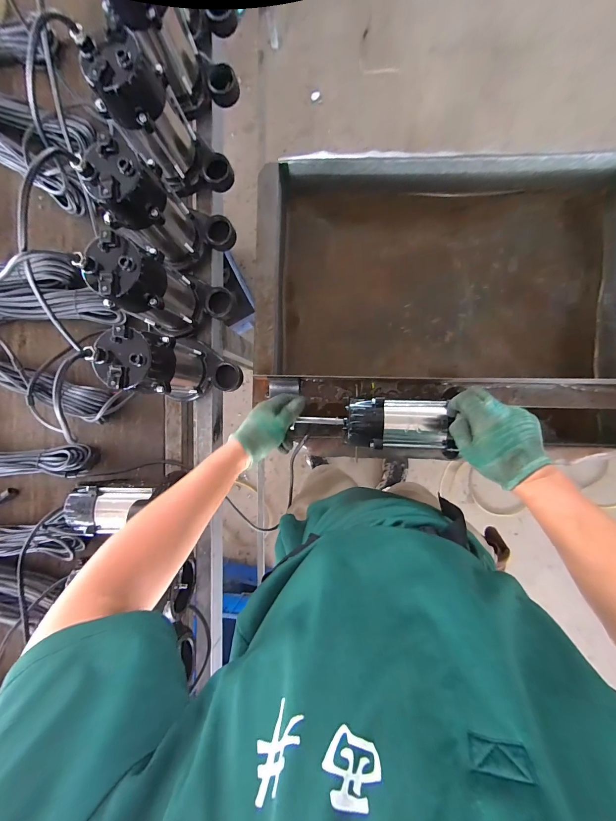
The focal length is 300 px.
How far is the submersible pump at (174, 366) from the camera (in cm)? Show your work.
Edges: (87, 357), (243, 379)
True span ≈ 26.2 cm
Apparent span = √((243 - 87)² + (379 - 357)²) = 158 px
Distance = focal length · true span / apparent span = 300 · 26.2 / 158 = 49.7 cm
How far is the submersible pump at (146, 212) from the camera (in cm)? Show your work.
Edges: (87, 148), (224, 251)
True span ≈ 28.5 cm
Apparent span = √((224 - 87)² + (251 - 148)²) = 171 px
Distance = focal length · true span / apparent span = 300 · 28.5 / 171 = 50.0 cm
